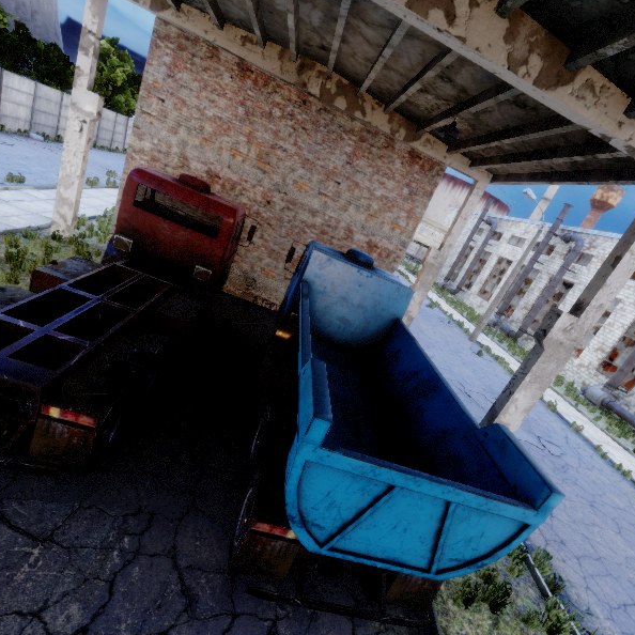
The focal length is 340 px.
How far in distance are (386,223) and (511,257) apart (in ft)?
100

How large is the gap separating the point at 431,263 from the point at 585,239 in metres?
24.7

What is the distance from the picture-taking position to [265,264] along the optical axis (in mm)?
13591

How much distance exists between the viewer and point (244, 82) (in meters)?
11.4

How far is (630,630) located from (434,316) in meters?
21.9

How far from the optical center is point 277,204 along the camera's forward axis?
42.0 ft

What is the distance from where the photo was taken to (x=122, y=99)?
39384 mm

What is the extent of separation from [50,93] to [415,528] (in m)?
37.7

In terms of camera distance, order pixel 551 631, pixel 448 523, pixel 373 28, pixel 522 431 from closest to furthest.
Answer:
1. pixel 448 523
2. pixel 551 631
3. pixel 373 28
4. pixel 522 431

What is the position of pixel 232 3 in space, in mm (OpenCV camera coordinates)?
(-2173, -8094, 8919)

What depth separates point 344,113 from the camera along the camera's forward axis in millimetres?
11807

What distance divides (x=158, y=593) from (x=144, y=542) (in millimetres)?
683

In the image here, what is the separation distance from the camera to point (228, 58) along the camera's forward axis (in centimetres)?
1113

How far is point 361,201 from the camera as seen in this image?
42.2 feet

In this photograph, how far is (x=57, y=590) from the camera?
153 inches

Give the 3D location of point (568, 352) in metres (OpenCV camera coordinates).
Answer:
(4.98, 0.69, 6.65)

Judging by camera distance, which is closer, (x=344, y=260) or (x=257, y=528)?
(x=257, y=528)

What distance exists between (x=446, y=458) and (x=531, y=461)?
52.1 inches

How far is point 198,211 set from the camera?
12.8 metres

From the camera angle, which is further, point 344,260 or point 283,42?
point 283,42

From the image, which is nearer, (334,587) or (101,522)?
(101,522)

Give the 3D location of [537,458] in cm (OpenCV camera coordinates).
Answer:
(768, 491, 1171)

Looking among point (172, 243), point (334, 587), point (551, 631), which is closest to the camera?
point (334, 587)
